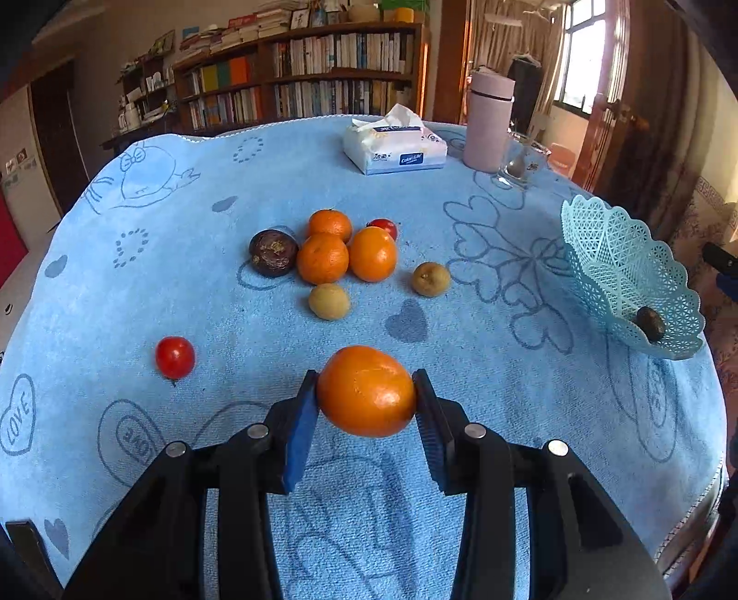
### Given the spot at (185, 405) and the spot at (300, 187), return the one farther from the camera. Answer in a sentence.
That's the spot at (300, 187).

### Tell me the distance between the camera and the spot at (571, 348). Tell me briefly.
Roughly 183 mm.

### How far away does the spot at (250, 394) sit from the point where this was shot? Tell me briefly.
Approximately 157 mm.

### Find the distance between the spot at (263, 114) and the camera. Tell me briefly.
Somewhere near 1275 mm.

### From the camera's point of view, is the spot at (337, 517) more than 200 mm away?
no

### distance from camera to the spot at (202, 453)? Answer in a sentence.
The camera is 65 mm from the spot at (202, 453).

